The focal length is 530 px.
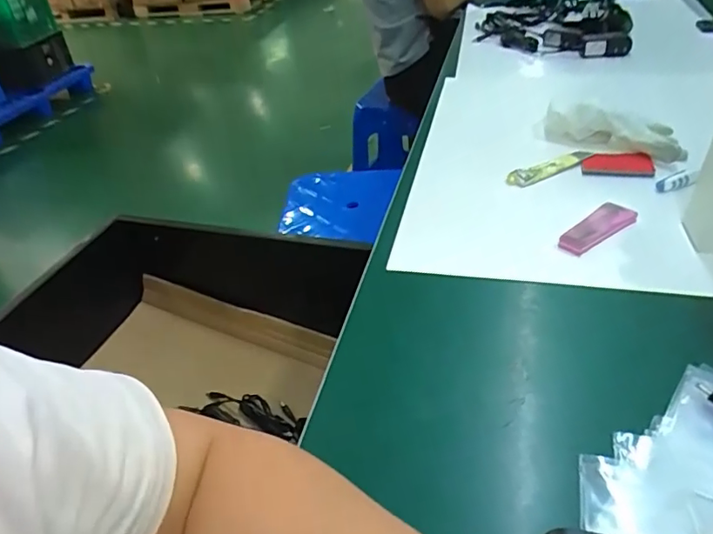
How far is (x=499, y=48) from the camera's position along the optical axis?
1.002m

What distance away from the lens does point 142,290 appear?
86.4cm

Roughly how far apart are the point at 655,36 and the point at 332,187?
0.615 meters

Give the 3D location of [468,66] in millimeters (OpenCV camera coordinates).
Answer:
(195, -352, 950)

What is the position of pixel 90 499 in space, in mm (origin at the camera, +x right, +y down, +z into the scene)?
(-101, 88, 196)

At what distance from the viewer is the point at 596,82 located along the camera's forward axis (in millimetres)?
907

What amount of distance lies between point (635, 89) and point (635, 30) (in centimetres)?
11.8

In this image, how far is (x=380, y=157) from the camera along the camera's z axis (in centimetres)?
177.8

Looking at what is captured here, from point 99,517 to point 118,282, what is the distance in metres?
0.720

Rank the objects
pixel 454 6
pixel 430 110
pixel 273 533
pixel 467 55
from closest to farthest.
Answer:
pixel 273 533 < pixel 430 110 < pixel 467 55 < pixel 454 6

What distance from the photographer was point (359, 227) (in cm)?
107.2

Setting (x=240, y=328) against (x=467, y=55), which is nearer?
(x=240, y=328)

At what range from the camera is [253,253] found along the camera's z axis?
768 mm

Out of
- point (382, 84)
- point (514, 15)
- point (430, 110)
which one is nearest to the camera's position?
point (430, 110)

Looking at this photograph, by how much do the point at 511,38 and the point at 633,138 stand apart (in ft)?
1.465

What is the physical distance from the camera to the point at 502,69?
0.953 m

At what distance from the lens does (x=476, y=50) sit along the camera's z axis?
998mm

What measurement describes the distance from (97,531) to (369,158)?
167.0 cm

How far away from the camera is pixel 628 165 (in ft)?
2.005

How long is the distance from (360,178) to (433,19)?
537mm

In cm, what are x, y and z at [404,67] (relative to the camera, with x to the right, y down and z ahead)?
(12.5, -53.2, 143.4)

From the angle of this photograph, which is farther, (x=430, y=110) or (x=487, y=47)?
(x=487, y=47)

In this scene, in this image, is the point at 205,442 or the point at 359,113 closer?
the point at 205,442
